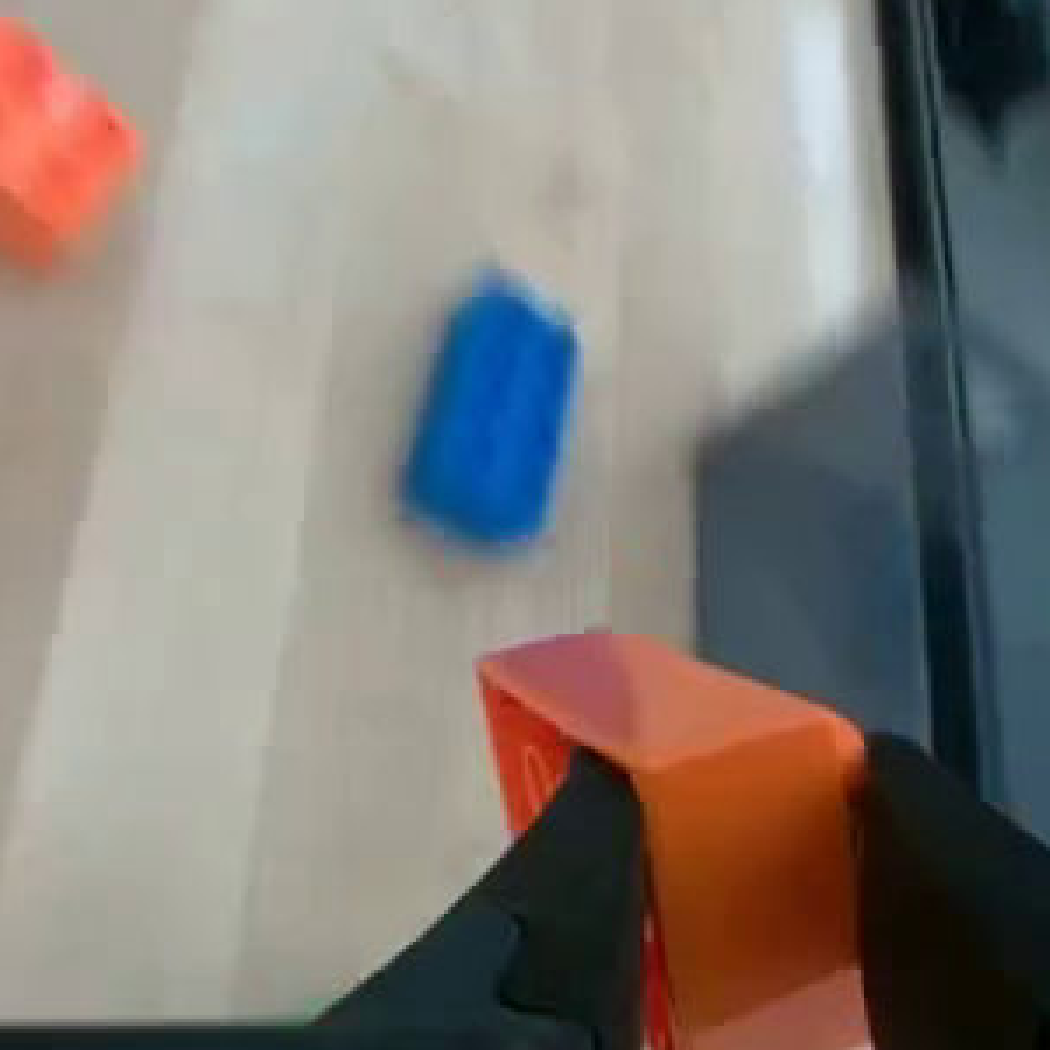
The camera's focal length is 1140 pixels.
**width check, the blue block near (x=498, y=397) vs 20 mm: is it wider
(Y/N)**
Y

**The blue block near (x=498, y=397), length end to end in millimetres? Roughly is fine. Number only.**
66

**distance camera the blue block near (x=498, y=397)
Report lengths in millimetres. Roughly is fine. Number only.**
278

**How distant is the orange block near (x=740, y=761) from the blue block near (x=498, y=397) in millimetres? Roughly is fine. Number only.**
199

